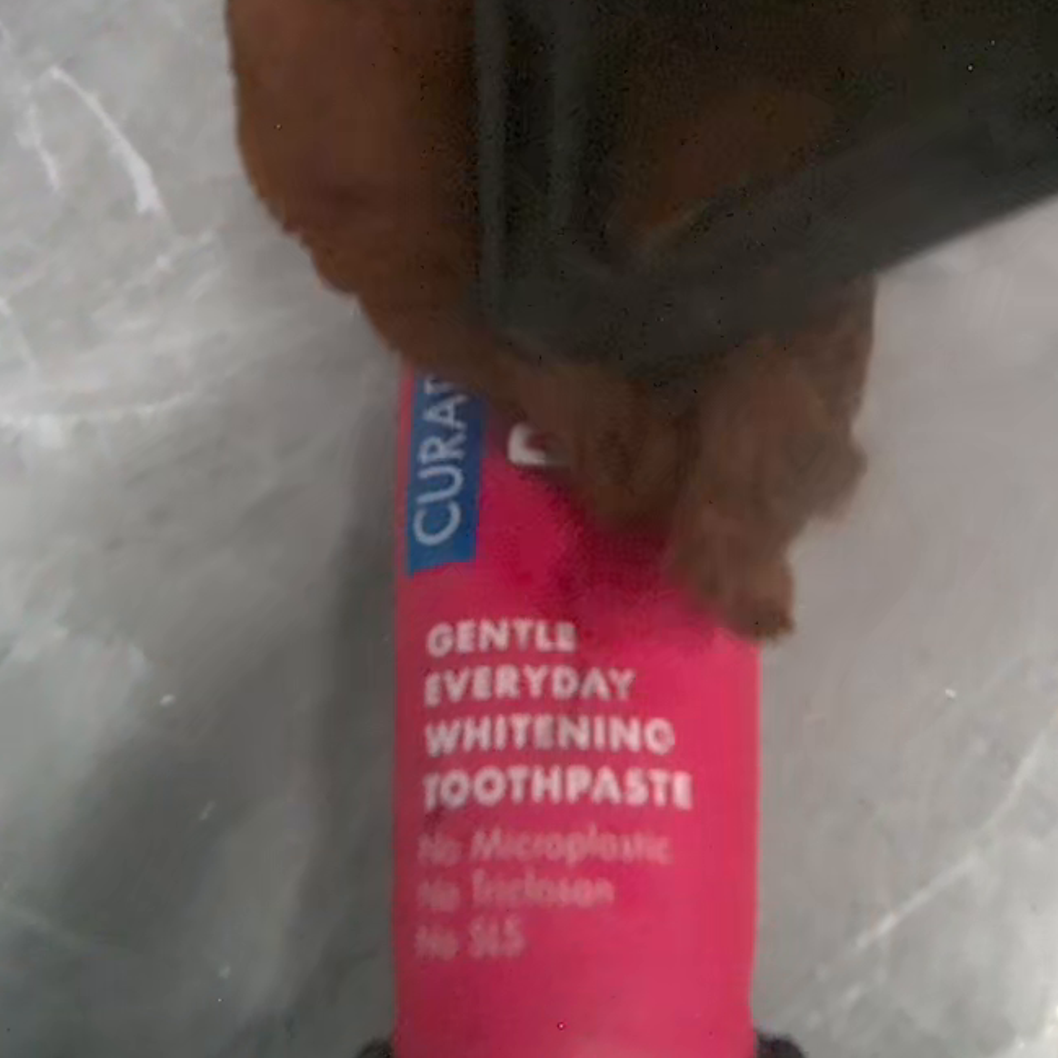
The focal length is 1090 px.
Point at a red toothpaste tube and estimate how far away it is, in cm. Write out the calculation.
Location: (577, 698)
Endpoints: (393, 912), (753, 912)
Span in the image = 753 - 393 = 360 px
Physical span ≈ 3.1 cm
Depth = focal length × physical span / span in the image = 1090 × 3.1 / 360 = 9.4 cm
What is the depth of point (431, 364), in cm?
10.5
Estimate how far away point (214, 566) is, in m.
0.133
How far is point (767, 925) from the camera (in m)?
0.115
